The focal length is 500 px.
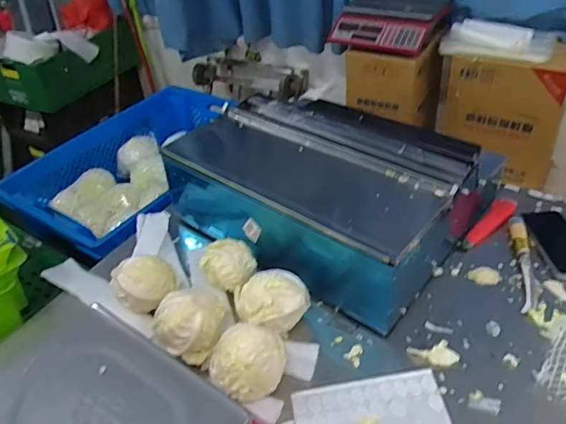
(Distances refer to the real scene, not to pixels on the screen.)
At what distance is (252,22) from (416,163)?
1.29 metres

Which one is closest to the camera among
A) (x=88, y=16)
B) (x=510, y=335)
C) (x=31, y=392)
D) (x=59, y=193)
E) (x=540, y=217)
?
(x=31, y=392)

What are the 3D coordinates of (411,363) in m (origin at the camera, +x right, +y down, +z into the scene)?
(0.183, 0.216, 0.716)

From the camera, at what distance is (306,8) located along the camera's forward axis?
1.70 metres

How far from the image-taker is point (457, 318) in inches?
30.60

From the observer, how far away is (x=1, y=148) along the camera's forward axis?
6.717 feet

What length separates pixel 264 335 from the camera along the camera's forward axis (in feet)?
2.17

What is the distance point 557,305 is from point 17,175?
1070 mm

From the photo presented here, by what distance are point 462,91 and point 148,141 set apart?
3.005ft

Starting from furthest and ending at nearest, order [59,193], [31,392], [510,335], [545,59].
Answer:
[545,59] → [59,193] → [510,335] → [31,392]

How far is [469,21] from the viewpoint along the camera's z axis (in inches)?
60.15

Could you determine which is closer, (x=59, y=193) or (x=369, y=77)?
(x=59, y=193)

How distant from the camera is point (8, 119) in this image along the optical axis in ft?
6.42

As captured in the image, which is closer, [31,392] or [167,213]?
[31,392]

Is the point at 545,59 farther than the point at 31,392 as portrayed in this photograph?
Yes

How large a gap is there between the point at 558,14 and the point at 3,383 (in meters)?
1.57

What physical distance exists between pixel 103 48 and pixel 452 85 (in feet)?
4.57

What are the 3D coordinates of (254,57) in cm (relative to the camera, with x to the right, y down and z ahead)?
(-11.5, -63.3, 205.7)

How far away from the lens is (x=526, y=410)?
0.65 metres

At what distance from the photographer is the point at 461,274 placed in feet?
2.76

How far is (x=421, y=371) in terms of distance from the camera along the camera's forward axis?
27.73 inches

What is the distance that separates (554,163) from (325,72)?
2.787ft

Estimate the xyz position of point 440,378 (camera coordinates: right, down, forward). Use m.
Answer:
(0.217, 0.229, 0.695)
